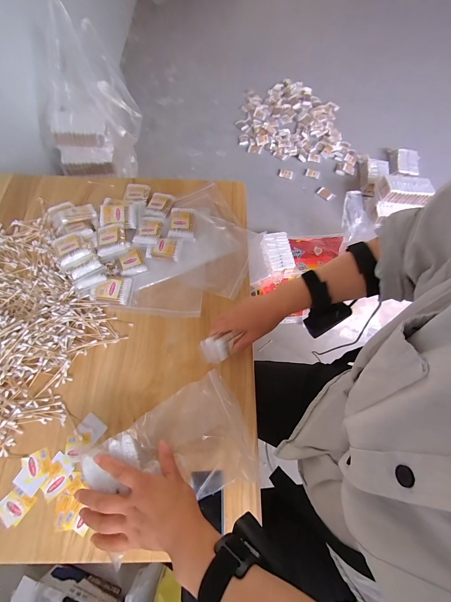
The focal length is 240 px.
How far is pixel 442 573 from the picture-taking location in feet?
0.397

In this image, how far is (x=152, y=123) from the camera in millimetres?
1732

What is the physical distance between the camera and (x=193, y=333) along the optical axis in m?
0.459

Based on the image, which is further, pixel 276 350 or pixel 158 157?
pixel 158 157

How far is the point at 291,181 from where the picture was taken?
1504mm

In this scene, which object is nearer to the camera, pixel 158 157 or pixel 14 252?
pixel 14 252

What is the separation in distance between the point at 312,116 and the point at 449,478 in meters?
2.240

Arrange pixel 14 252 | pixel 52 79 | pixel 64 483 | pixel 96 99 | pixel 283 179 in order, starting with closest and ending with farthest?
pixel 64 483 < pixel 14 252 < pixel 52 79 < pixel 96 99 < pixel 283 179

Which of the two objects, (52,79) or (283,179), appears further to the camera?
(283,179)

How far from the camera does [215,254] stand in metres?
0.556

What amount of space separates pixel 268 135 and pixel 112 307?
1666 mm

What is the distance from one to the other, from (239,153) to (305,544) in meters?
1.813

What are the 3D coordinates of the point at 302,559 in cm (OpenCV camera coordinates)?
(11.6, 39.5, 33.1)

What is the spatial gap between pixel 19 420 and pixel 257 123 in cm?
201.6

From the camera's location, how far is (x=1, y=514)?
1.091ft

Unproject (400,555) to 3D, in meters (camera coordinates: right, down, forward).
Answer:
(0.111, 0.162, 0.138)

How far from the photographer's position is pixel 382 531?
0.153 metres

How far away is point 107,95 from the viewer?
44.24 inches

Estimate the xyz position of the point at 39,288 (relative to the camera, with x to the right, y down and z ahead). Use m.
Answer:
(-0.387, -0.022, 0.503)

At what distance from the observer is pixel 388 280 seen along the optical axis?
303 mm

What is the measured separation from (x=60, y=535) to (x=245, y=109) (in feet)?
7.574

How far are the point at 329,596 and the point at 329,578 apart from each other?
0.89 inches

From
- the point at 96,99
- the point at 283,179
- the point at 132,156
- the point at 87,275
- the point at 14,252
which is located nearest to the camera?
the point at 87,275
